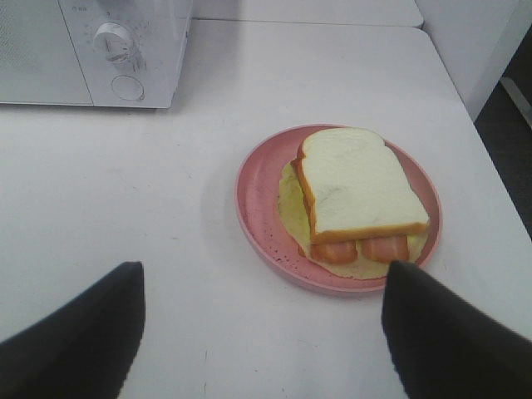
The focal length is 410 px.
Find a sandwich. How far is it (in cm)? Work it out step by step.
Location: (355, 218)
Endpoints: (292, 236), (405, 174)
Size in the image = √((405 − 292)² + (236 − 174)²) = 129 px
Physical size ≈ 12.7 cm
Depth = focal length × physical size / size in the image = 410 × 12.7 / 129 = 40.4 cm
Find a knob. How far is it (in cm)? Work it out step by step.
Location: (113, 41)
Endpoints: (102, 53), (127, 30)
Size in the image = √((127 − 102)² + (53 − 30)²) = 34 px
Physical size ≈ 3.6 cm
Depth = focal length × physical size / size in the image = 410 × 3.6 / 34 = 43.4 cm
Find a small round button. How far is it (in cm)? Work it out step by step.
Location: (128, 87)
Endpoints: (112, 88), (143, 88)
Size in the image = 143 − 112 = 31 px
Physical size ≈ 3.5 cm
Depth = focal length × physical size / size in the image = 410 × 3.5 / 31 = 46.3 cm
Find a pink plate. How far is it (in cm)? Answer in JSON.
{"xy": [259, 174], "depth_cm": 45.4}
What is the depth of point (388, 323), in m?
0.118
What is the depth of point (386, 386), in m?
0.335
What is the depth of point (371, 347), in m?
0.354
